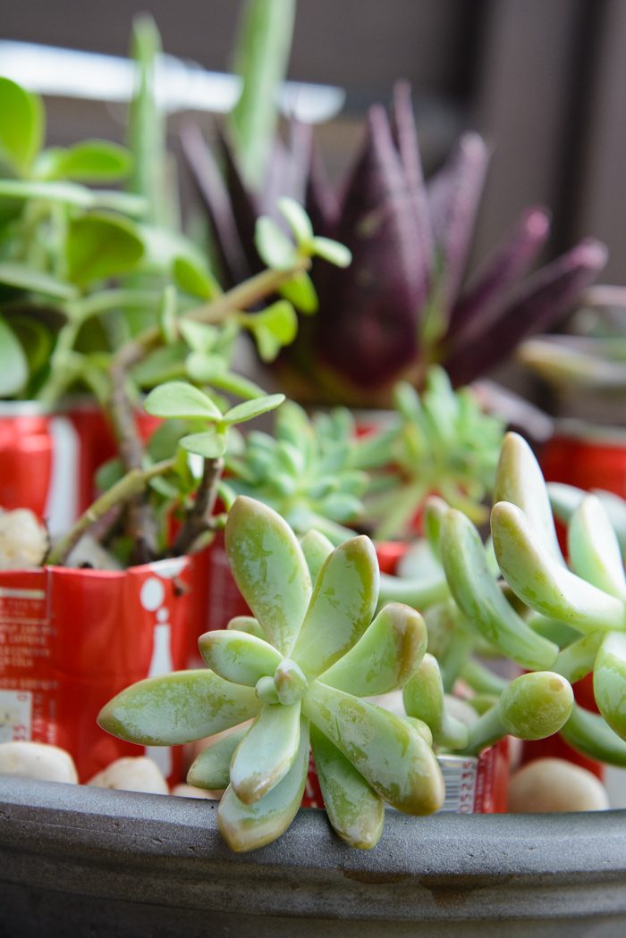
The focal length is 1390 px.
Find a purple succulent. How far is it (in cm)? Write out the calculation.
Position in the image: (394, 260)
Edges: (195, 181), (555, 323)
Apparent size = √((555 − 195)² + (323 − 181)²) = 387 px
Actual size ≈ 15.8 cm
Depth = focal length × actual size / apparent size = 1390 × 15.8 / 387 = 56.7 cm
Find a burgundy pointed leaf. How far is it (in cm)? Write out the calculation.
Position in the image: (375, 268)
Edges: (367, 385), (382, 109)
Apparent size = √((382 − 367)² + (385 − 109)²) = 276 px
Actual size ≈ 10.8 cm
Depth = focal length × actual size / apparent size = 1390 × 10.8 / 276 = 54.4 cm
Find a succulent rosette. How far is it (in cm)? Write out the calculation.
Position in the image: (297, 690)
Edges: (268, 507), (344, 840)
Apparent size = √((344 − 268)² + (840 − 507)²) = 342 px
Actual size ≈ 8.1 cm
Depth = focal length × actual size / apparent size = 1390 × 8.1 / 342 = 32.9 cm
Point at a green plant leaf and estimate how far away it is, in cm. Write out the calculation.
Position in the image: (178, 708)
Edges: (97, 719), (258, 699)
Apparent size = √((258 − 97)² + (719 − 699)²) = 162 px
Actual size ≈ 3.9 cm
Depth = focal length × actual size / apparent size = 1390 × 3.9 / 162 = 33.5 cm
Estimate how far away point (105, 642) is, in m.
0.388
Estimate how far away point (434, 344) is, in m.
0.576
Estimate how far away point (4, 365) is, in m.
0.455
